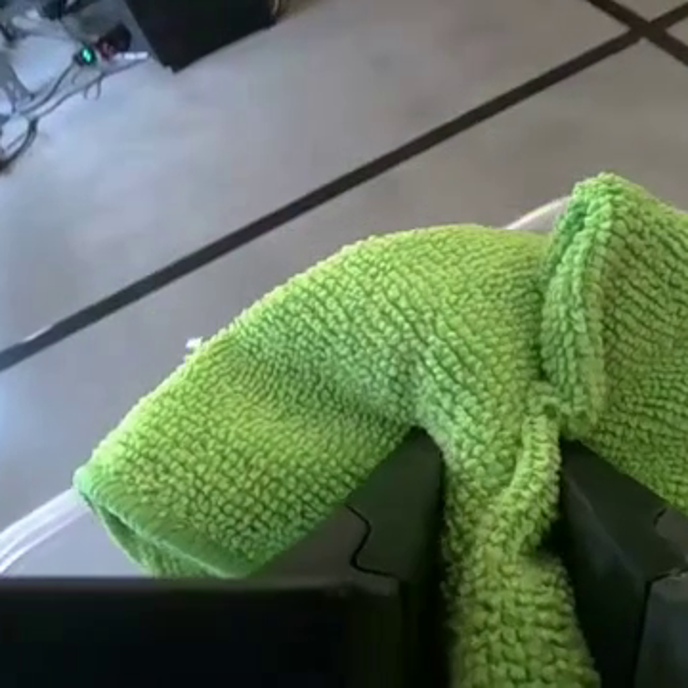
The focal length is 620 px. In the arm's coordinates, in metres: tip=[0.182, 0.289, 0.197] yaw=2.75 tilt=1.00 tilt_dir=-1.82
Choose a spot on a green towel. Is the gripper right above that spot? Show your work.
Green towel: pixel (488, 402)
Going straight down, the gripper lands at: (491, 457)
Error right in the picture ≈ 0.002 m
Error up in the picture ≈ 0.000 m
Picture right, in the arm's axes = (cos(yaw), sin(yaw)) = (cos(2.75), sin(2.75)) = (-0.924, 0.382)
Picture up, in the arm's axes = (-sin(yaw), cos(yaw)) = (-0.382, -0.924)
Move = error right × picture right + error up × picture up = 0.002 × (-0.924, 0.382) + 0.000 × (-0.382, -0.924) = (-0.002, 0.001) m
New position = tip + move = (0.182, 0.289) + (-0.002, 0.001) = (0.180, 0.290) m
Length of the move = √((-0.002)² + 0.001²) = 0.002 m
Lined up (within 0.02 m)? 0.002 < 0.02, so yes
